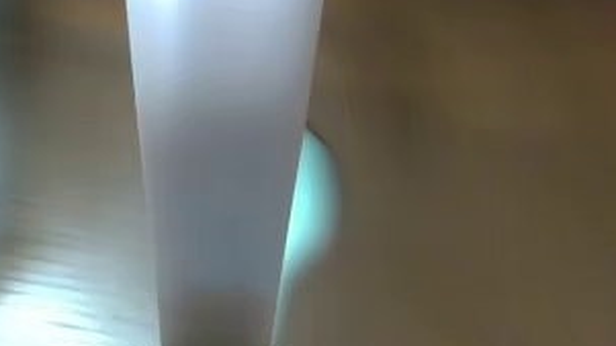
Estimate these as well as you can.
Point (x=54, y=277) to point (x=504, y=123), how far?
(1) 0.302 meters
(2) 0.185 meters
2
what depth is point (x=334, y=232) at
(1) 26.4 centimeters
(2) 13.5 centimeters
1
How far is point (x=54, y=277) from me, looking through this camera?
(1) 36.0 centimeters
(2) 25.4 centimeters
2
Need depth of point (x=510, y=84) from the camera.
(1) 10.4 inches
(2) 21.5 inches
1
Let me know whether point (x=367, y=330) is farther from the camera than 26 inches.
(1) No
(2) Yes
1
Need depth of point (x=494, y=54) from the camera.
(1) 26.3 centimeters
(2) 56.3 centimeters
1
